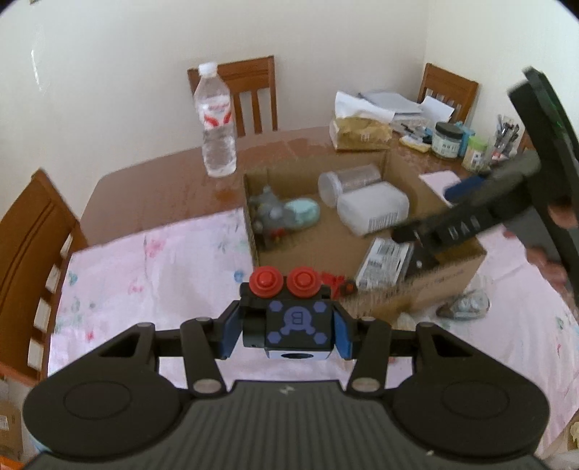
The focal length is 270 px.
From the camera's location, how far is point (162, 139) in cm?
112.6

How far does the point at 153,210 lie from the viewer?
442 millimetres

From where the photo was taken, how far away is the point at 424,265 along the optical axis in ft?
0.976

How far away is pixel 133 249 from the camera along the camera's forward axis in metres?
0.365

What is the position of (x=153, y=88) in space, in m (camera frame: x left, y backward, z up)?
(0.589, -0.947, 0.686)

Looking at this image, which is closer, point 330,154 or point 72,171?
point 330,154

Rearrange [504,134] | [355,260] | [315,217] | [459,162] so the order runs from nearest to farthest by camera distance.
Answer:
[355,260] → [315,217] → [504,134] → [459,162]

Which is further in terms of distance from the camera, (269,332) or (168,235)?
(168,235)

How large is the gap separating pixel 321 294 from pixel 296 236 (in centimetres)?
21.9

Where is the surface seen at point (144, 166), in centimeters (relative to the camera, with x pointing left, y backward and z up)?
(33.9, -56.4, 18.2)

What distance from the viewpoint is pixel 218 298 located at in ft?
1.007

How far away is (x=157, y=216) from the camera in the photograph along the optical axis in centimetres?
42.9

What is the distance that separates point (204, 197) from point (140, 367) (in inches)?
16.70

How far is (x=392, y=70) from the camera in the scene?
1.199 m

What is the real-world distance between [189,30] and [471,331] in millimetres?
1315

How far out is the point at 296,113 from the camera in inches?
49.59

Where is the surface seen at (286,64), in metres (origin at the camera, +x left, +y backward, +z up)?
(0.001, -1.065, 0.837)

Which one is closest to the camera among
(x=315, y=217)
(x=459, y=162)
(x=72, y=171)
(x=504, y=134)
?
(x=315, y=217)

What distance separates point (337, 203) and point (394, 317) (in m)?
0.176

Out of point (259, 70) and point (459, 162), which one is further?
point (259, 70)

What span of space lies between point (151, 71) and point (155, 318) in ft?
3.675

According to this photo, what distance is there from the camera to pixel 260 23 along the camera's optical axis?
2.910ft

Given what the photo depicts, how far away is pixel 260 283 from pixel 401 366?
19.6 centimetres
